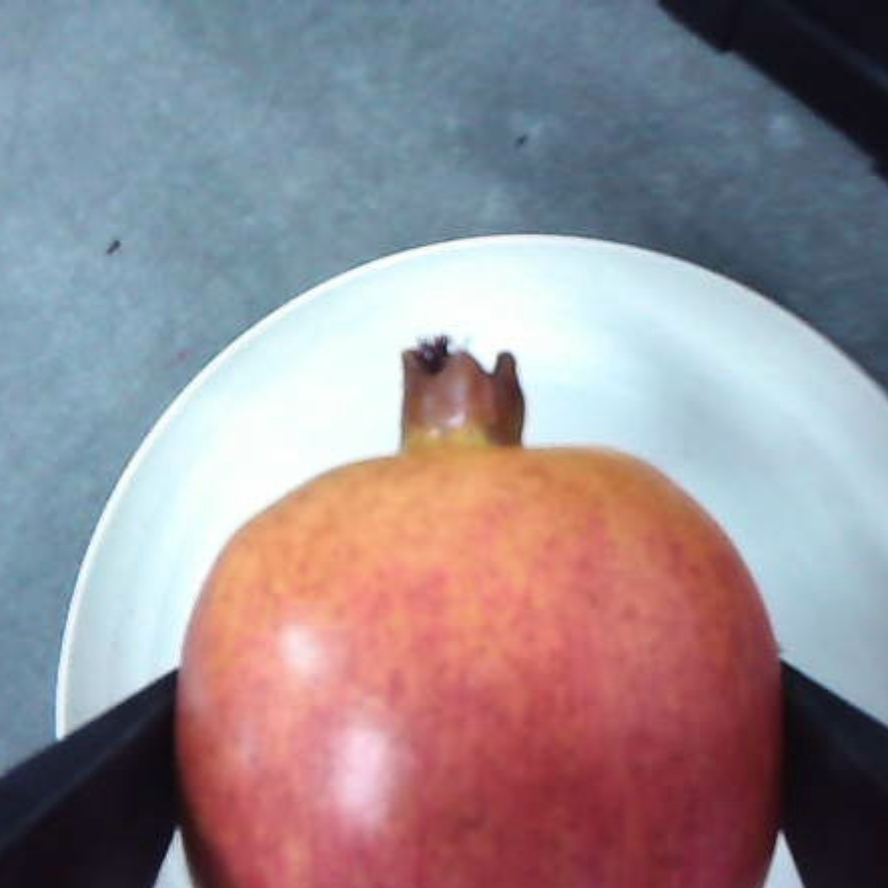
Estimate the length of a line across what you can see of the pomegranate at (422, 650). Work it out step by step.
Physical size: about 6.5 cm
Endpoints: (185, 650), (776, 650)
Size in the image = 776 - 185 = 591 px
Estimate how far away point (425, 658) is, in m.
0.084
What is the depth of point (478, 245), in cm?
21.1
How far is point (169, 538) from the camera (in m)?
0.222
